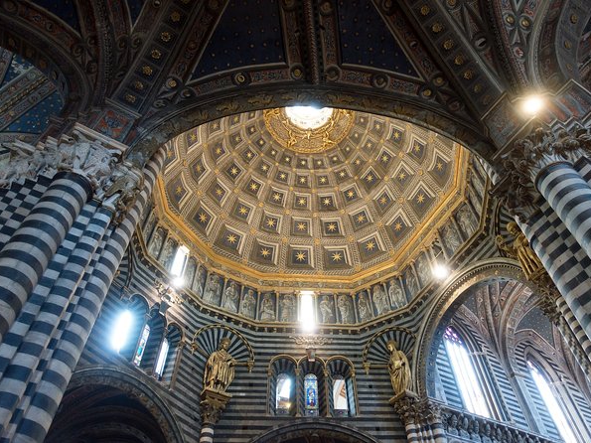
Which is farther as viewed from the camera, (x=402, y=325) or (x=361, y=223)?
(x=361, y=223)

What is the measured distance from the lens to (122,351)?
612 inches

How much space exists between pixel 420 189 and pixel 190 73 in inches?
511

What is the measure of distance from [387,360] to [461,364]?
415 cm

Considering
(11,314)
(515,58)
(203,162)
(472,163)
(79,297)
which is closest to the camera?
(11,314)

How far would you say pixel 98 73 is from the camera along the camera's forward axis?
38.9 feet

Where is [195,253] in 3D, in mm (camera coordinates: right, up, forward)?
(-4601, -1483, 20887)

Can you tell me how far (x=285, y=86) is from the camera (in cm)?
1381

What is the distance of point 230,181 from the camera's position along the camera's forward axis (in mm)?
23663

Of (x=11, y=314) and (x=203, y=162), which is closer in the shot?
(x=11, y=314)

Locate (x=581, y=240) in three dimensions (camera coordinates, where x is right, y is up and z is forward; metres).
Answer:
(5.30, -0.36, 8.20)

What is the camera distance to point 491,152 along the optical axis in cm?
1223

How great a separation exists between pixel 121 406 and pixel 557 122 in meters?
15.5

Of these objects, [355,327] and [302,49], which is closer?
[302,49]

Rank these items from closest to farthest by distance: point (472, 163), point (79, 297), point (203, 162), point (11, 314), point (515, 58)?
point (11, 314), point (79, 297), point (515, 58), point (472, 163), point (203, 162)

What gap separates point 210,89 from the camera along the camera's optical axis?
13256mm

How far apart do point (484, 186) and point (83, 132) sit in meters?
14.1

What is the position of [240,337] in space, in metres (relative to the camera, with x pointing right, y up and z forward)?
(-2.31, -4.90, 19.19)

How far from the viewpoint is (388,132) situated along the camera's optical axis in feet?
77.2

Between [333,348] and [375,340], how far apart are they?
1.92 metres

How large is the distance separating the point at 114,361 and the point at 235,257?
8802 mm

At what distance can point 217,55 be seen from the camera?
1319 cm

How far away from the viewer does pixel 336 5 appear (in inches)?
519
